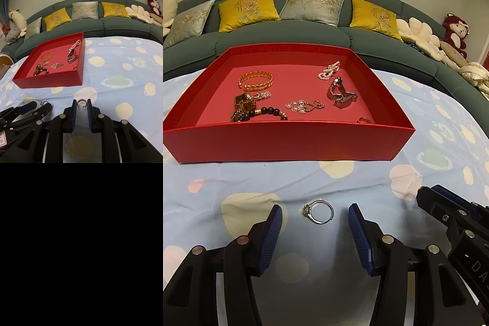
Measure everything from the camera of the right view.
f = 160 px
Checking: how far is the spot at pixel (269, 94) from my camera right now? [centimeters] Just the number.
20.5
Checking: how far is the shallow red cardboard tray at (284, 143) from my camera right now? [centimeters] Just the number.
12.6
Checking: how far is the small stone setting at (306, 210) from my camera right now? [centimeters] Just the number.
12.4
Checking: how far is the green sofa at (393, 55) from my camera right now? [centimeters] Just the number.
74.1
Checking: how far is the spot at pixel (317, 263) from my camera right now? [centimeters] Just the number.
10.2
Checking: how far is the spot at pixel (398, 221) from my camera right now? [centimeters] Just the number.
13.1
